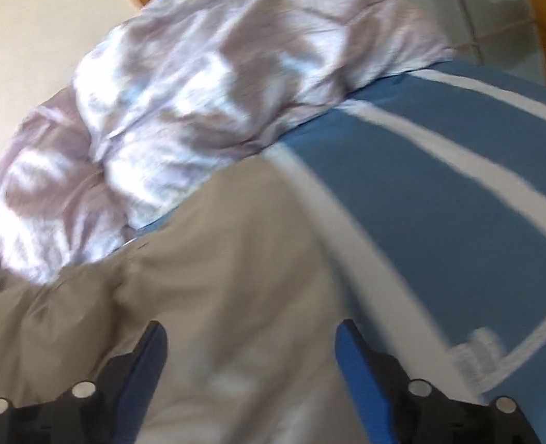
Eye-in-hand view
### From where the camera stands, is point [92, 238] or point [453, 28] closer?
point [92, 238]

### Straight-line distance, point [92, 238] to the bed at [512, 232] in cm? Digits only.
53

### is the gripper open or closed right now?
The gripper is open, with its two fingers spread well apart.

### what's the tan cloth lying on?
the blue and white striped fabric

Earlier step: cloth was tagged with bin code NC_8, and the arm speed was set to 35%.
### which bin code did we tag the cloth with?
NC_8

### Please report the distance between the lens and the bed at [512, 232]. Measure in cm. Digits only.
17

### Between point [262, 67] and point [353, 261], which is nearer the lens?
point [353, 261]

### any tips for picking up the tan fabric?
pinch a raised fold and lift slowly

